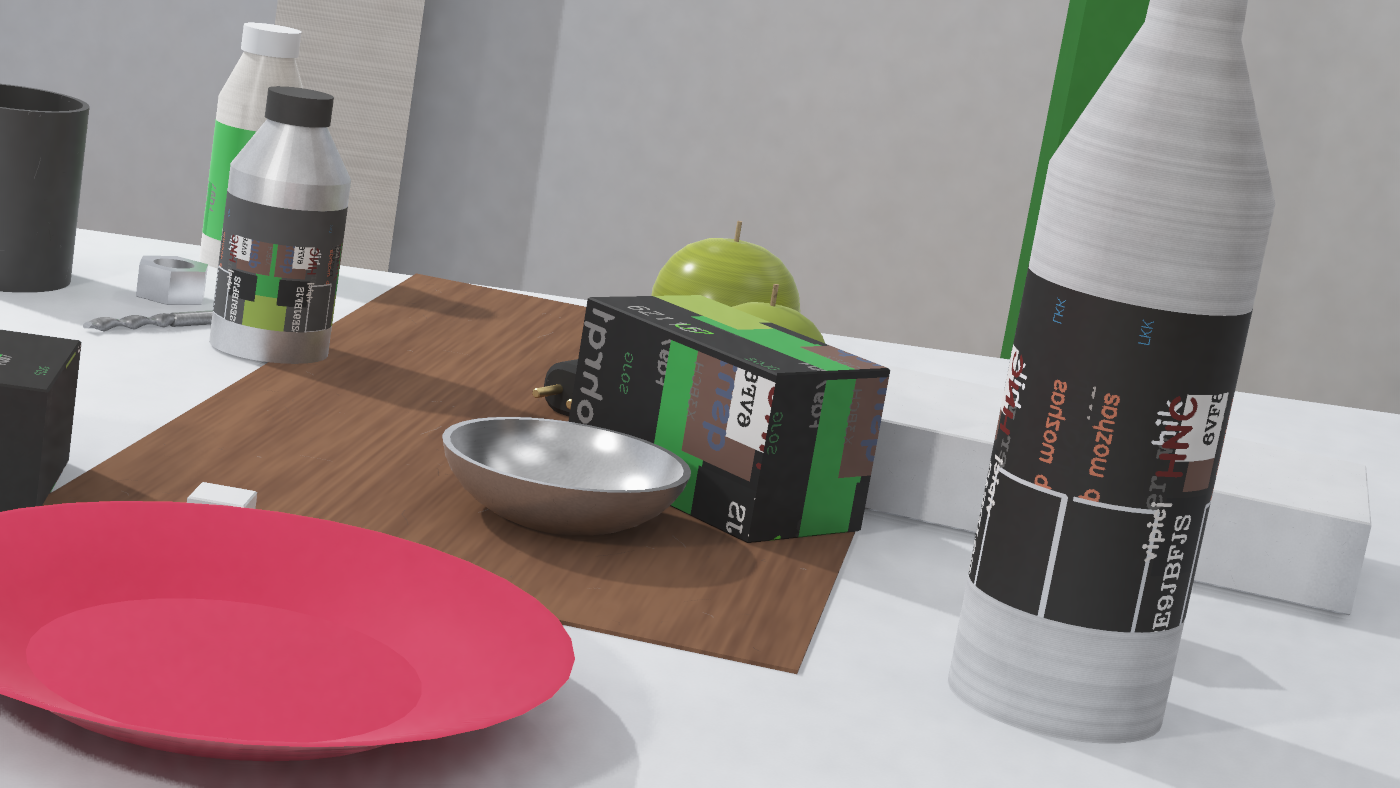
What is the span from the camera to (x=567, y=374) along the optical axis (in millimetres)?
1169

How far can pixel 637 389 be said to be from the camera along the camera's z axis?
42.19 inches

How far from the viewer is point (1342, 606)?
106.6 centimetres

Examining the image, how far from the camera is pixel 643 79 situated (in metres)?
4.274

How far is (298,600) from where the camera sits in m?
0.863

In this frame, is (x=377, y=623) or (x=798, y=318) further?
(x=798, y=318)

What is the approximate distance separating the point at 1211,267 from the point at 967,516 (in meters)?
0.280

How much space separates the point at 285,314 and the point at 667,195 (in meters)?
3.130

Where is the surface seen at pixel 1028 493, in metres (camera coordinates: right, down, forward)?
(0.110, 0.033, 0.863)

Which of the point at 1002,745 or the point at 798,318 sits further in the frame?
the point at 798,318

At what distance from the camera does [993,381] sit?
140.3 centimetres

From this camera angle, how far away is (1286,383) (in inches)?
155.62

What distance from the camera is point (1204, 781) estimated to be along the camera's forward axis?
85.3 cm

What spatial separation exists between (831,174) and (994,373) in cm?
277.5

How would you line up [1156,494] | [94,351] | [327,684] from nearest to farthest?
1. [327,684]
2. [1156,494]
3. [94,351]

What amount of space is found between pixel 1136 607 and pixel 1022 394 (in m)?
0.080

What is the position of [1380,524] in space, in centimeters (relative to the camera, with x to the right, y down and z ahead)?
(32.4, 6.2, 123.3)
